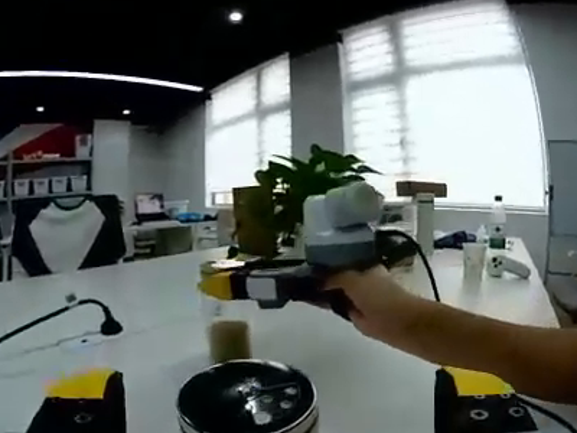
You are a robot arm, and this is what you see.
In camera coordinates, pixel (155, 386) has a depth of 0.265 metres.
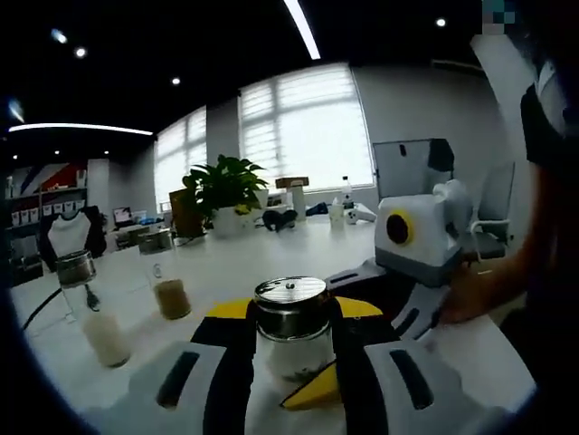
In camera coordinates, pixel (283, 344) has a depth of 0.087 metres.
